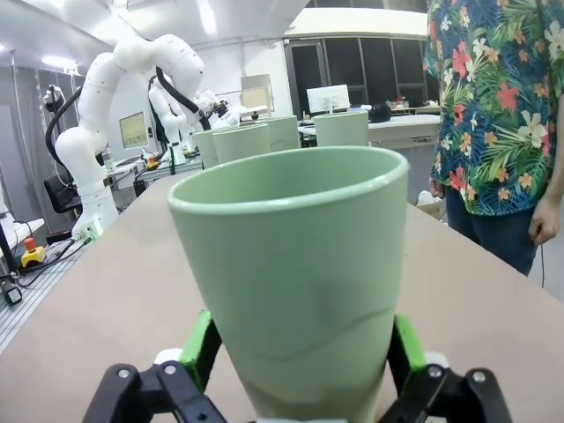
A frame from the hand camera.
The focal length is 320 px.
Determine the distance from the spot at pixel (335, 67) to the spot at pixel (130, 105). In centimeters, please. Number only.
410.0
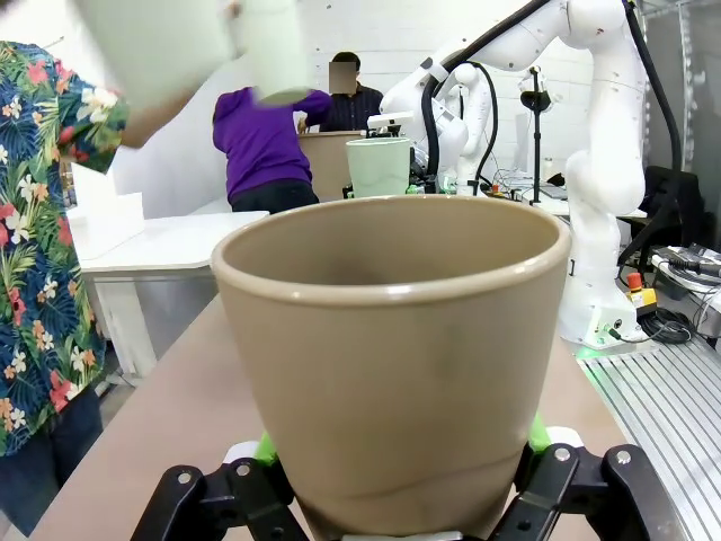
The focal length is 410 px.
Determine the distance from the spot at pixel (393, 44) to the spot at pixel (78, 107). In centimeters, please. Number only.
315.1
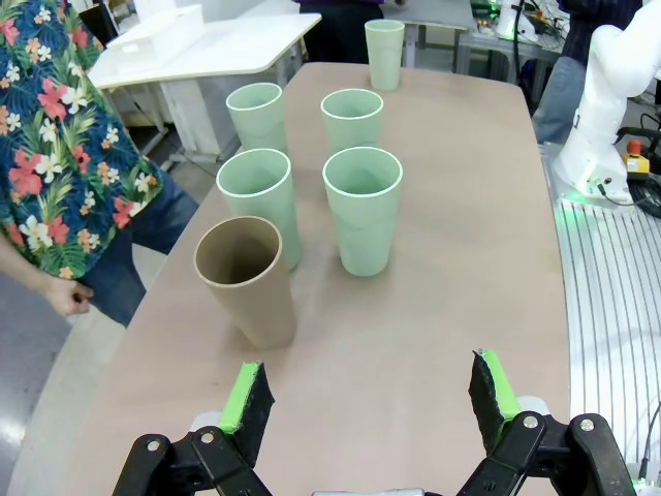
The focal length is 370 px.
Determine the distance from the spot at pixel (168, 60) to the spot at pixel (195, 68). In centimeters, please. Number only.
20.1
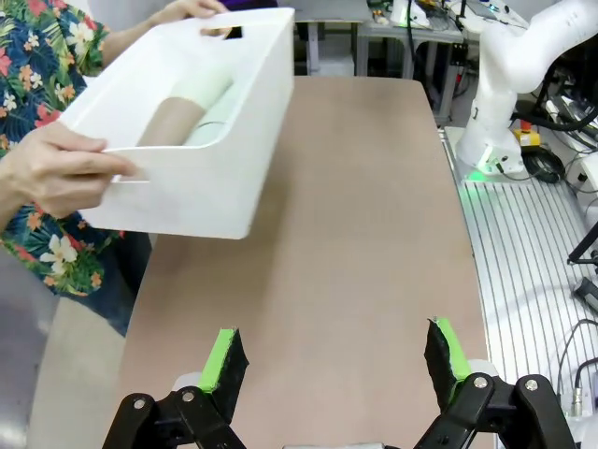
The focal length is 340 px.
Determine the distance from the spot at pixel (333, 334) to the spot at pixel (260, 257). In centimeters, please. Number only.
18.8
